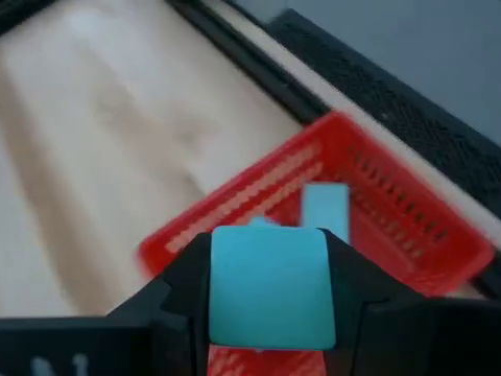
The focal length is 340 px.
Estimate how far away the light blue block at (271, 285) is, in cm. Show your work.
Physical size ≈ 2.8 cm
Edges: (271, 227), (271, 348)
Size in the image = 348 − 227 = 121 px
Depth = focal length × physical size ÷ size in the image = 340 × 2.8 ÷ 121 = 7.9 cm
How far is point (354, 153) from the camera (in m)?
0.22
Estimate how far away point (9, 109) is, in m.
0.36
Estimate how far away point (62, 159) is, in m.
0.32
